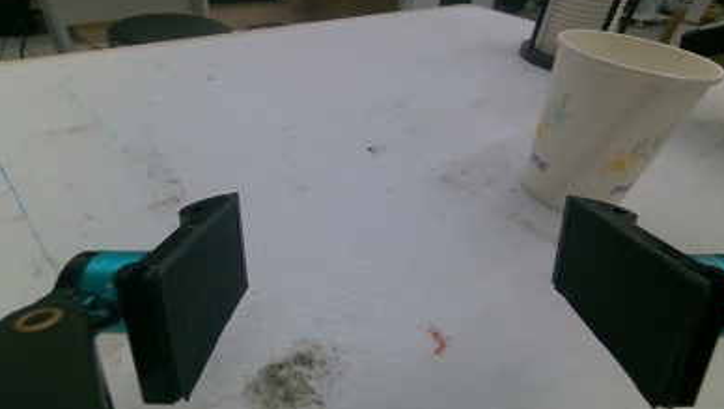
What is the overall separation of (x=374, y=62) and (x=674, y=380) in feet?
1.199

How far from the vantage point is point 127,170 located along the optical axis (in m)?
0.212

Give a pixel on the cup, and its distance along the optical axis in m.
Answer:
(612, 124), 0.183 m

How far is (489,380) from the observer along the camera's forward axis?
137mm

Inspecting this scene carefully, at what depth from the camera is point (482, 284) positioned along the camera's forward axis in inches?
6.80

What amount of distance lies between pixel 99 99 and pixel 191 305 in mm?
262

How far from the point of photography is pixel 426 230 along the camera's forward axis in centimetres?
19.7

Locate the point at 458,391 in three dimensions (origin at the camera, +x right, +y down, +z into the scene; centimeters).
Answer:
(3.2, 6.2, 13.3)

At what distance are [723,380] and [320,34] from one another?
0.430 metres

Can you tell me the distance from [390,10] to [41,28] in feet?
5.458

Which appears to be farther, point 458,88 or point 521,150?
point 458,88

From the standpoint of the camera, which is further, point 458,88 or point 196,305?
point 458,88

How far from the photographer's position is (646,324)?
2.88 inches

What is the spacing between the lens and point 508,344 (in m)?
0.150

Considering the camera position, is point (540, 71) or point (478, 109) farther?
point (540, 71)

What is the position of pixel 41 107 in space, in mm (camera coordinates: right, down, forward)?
(-203, -62, 258)

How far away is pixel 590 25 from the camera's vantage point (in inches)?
15.87

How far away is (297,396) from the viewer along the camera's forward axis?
0.414ft
